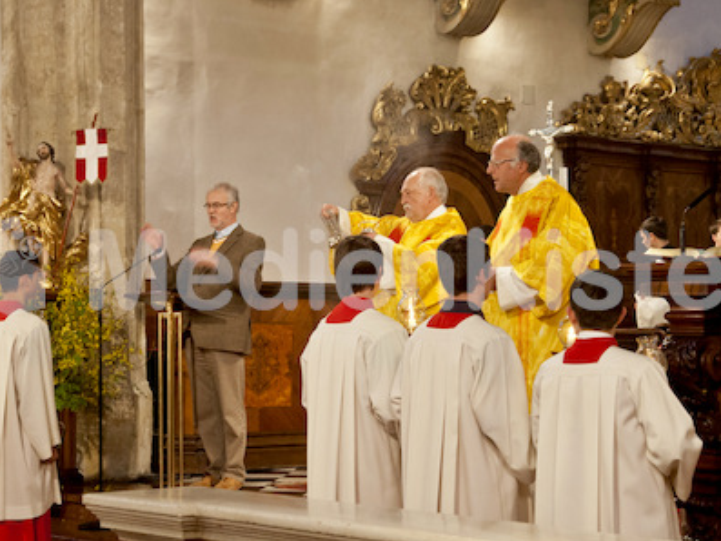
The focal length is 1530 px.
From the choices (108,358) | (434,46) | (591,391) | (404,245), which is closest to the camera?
(591,391)

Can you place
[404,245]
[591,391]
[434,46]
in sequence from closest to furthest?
[591,391] → [404,245] → [434,46]

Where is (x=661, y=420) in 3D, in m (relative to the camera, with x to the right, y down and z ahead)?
(0.94, 0.46, 4.76)

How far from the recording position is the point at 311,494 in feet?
20.9

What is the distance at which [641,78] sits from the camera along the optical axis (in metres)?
14.4

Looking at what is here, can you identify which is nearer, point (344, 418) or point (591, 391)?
point (591, 391)

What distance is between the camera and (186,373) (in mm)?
11016

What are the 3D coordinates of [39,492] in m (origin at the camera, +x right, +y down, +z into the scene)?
(-1.45, 1.01, 6.90)

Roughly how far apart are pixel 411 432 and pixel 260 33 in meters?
6.94

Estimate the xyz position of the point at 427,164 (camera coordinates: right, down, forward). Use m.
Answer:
(0.57, -0.90, 12.99)

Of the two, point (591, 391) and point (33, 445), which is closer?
point (591, 391)

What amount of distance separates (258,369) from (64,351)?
256 centimetres

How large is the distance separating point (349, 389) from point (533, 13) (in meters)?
8.22

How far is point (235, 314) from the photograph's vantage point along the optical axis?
8.94 meters

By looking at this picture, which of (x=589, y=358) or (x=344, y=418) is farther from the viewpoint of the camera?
(x=344, y=418)

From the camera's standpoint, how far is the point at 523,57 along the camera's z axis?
1373 cm

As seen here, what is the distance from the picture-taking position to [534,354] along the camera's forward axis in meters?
6.96

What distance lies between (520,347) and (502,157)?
2.88 feet

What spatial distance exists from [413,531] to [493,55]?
10750 millimetres

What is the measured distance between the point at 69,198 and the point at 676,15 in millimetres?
7191

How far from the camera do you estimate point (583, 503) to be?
496 centimetres

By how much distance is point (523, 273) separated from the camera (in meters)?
7.01

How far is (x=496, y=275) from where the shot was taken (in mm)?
6890
